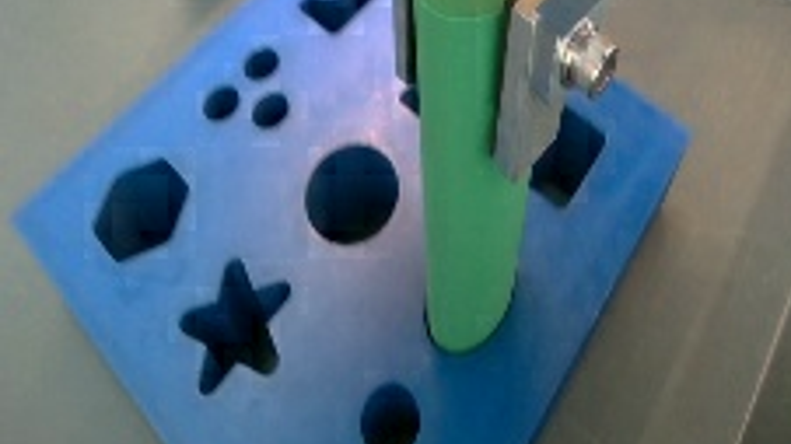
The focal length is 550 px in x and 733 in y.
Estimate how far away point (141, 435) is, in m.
0.26
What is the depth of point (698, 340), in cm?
27.3
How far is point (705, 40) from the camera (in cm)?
36.2
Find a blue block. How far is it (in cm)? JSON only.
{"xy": [295, 375], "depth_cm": 21.6}
